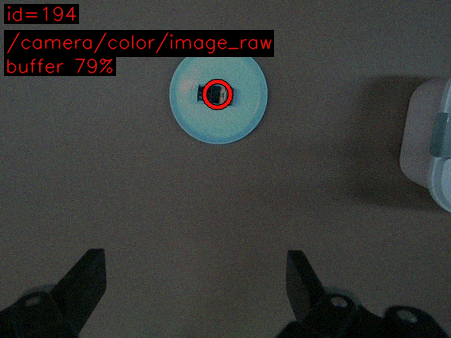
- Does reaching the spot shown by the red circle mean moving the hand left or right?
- Right for the spot shown by the red circle.
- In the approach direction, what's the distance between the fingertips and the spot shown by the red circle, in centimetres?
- It's 41.4 centimeters.
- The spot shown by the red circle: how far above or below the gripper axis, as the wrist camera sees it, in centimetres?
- Approximately 13.0 centimeters up.
